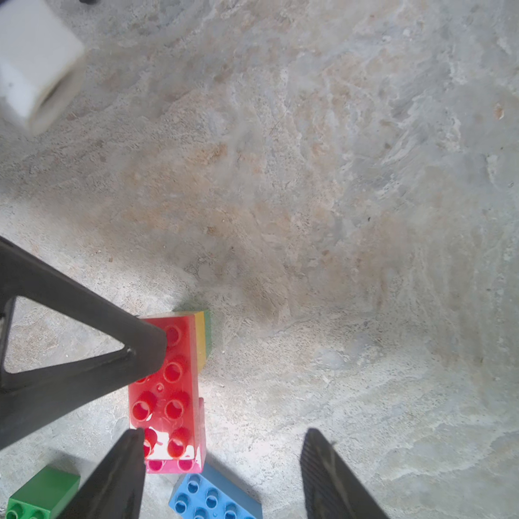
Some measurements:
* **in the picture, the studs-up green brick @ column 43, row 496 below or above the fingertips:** Below.
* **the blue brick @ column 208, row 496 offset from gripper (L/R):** Left by 1.0 cm.
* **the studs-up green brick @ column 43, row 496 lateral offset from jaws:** Left by 13.1 cm.
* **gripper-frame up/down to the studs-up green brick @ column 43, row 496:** Down by 14.3 cm.
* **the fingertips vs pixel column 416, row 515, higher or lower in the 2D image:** Higher.
